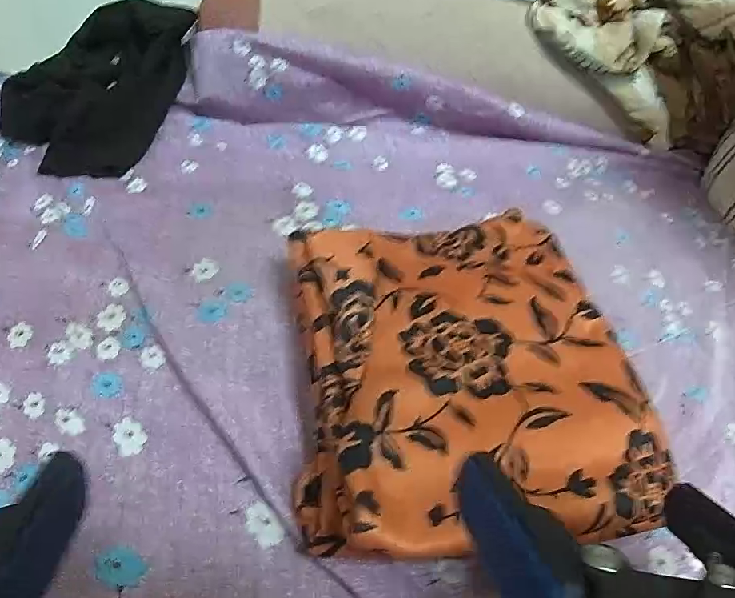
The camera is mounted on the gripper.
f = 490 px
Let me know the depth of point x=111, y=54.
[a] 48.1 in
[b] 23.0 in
[b]
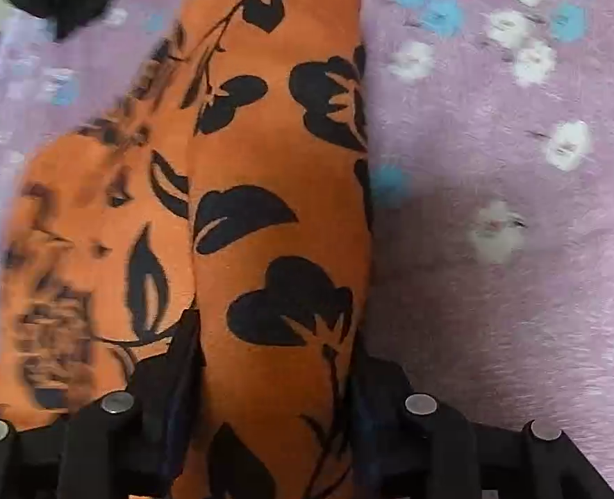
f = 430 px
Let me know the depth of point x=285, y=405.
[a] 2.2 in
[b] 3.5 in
[b]
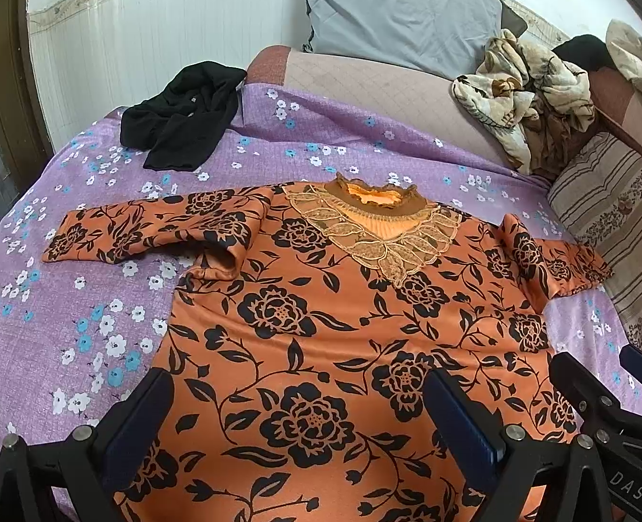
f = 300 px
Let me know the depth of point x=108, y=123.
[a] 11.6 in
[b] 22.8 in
[b]
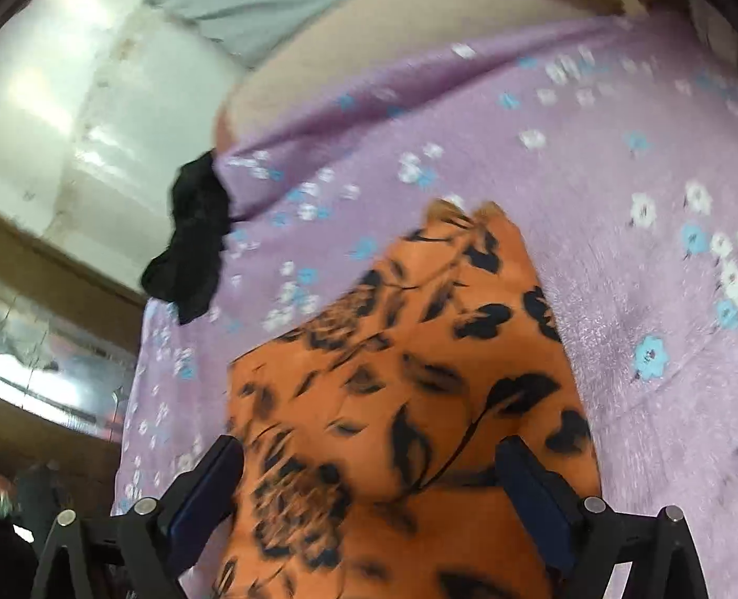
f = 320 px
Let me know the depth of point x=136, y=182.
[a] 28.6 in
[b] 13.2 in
[a]
